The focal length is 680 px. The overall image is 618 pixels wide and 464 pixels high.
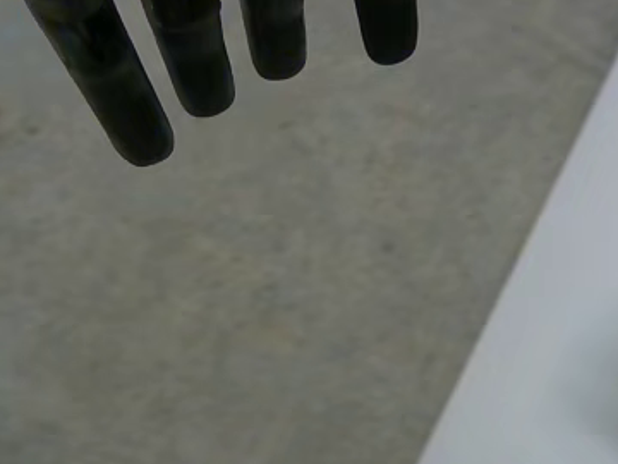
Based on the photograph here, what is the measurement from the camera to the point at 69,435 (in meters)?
0.542

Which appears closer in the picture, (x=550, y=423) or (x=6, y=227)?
(x=550, y=423)

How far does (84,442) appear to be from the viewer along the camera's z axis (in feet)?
1.778

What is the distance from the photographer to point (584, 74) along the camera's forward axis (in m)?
0.531

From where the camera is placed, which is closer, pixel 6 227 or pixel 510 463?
pixel 510 463

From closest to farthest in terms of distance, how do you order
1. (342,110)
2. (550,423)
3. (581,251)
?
(550,423) < (581,251) < (342,110)

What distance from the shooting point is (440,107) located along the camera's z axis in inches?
20.99

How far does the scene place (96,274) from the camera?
53.8cm

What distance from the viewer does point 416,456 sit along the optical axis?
21.23 inches

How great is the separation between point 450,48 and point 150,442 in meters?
0.390

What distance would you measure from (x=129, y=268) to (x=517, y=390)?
30.5 cm

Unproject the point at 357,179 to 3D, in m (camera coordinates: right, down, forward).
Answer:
(0.039, -0.040, 0.535)

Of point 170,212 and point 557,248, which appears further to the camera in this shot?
point 170,212

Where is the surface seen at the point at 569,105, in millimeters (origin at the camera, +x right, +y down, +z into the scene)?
(209, -102, 532)

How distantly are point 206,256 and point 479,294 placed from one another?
0.716 ft

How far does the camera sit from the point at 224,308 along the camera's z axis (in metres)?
0.538

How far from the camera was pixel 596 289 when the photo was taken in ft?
1.190

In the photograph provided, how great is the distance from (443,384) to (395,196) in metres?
0.158

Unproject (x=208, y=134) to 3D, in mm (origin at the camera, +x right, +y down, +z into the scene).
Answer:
(-74, -72, 535)

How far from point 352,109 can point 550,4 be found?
0.583 ft

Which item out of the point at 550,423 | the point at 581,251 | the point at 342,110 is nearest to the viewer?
the point at 550,423

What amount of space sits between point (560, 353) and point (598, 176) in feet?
0.463

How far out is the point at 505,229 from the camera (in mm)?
534
